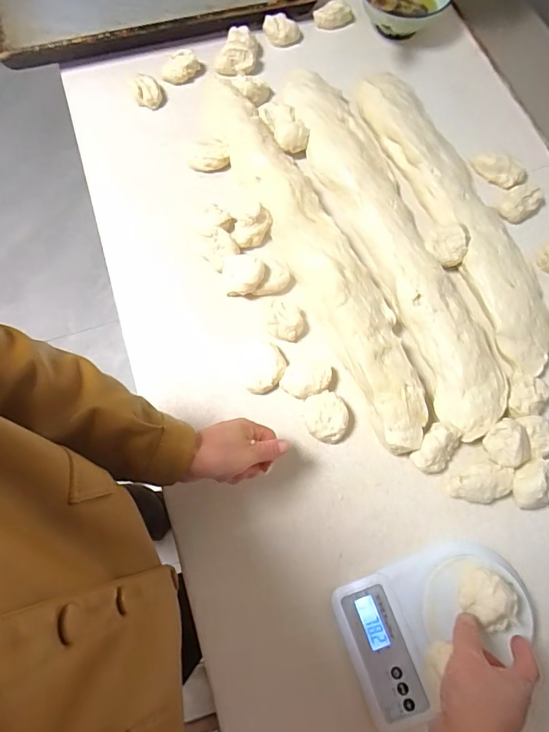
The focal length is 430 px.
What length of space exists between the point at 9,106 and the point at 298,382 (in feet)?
6.110

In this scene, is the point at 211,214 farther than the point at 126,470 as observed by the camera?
Yes

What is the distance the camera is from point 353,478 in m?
0.535

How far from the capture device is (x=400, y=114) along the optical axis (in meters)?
0.656

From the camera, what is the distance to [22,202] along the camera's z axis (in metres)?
1.689

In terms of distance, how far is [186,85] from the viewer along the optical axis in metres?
0.746

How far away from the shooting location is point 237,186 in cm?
67.6

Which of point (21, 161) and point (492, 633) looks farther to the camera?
point (21, 161)

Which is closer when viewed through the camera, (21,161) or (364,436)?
(364,436)

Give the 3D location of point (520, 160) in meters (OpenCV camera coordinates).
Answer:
(0.397, -0.332, 0.691)

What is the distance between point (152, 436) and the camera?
0.377 m

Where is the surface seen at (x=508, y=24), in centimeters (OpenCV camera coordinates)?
(40.0, -58.4, 73.0)

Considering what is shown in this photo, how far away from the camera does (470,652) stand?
1.192ft

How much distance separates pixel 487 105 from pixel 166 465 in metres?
0.764

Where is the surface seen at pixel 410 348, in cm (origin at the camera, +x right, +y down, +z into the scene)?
(18.9, -2.5, 59.4)

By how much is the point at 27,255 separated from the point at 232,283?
1.399 m

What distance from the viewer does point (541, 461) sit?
1.694 ft

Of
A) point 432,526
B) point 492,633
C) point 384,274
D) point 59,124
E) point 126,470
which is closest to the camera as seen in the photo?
point 126,470

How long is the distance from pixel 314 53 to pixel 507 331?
63.6cm

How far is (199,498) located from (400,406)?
0.270 meters

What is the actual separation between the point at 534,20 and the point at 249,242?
60.5 centimetres

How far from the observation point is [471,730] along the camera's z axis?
0.316 meters

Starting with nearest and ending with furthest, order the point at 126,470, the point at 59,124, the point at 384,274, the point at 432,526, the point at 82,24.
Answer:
1. the point at 126,470
2. the point at 432,526
3. the point at 384,274
4. the point at 82,24
5. the point at 59,124
